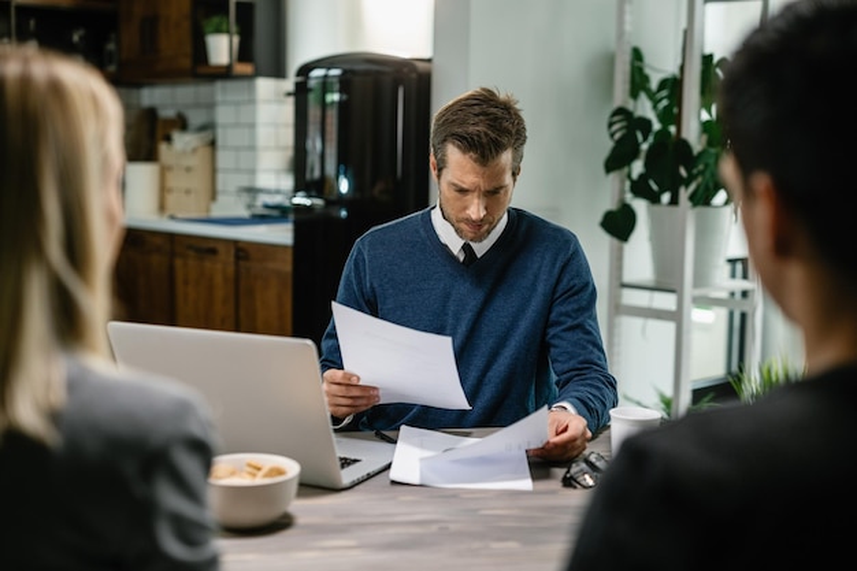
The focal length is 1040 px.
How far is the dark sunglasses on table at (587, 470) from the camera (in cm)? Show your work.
Endpoints: (596, 451), (575, 488)
Actual size ≈ 6.2 cm
Size in pixels = sqrt((596 - 575)^2 + (488 - 451)^2) = 43 px
Distance from the camera = focal length * actual size / size in pixels = 1040 * 6.2 / 43 = 150.0 cm
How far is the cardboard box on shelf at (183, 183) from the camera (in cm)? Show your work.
Endpoints: (197, 146), (197, 216)
Actual size ≈ 35.8 cm
Size in pixels = 216 - 146 = 70 px
Distance from the camera = focal length * actual size / size in pixels = 1040 * 35.8 / 70 = 531.9 cm
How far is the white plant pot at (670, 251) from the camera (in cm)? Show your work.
Endpoints: (675, 205), (675, 288)
Actual size ≈ 28.3 cm
Size in pixels = 288 - 205 = 83 px
Distance from the camera = focal length * actual size / size in pixels = 1040 * 28.3 / 83 = 354.6 cm
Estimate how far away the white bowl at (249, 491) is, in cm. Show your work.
Endpoints: (208, 489), (297, 489)
Actual size ≈ 11.0 cm
Size in pixels = 297 - 208 = 89 px
Distance from the camera = focal length * actual size / size in pixels = 1040 * 11.0 / 89 = 128.5 cm
